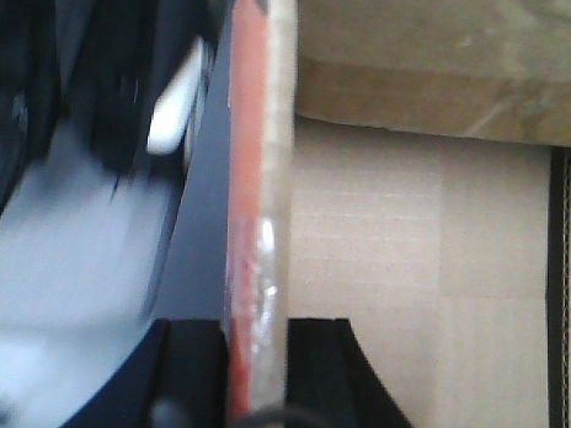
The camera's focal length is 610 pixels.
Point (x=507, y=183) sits 305mm from the camera.
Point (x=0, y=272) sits 861mm from the camera.
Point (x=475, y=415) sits 288mm from the camera.
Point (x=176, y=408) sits 84mm from the camera.
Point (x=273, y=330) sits 84mm from the camera.
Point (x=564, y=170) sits 309mm from the camera.
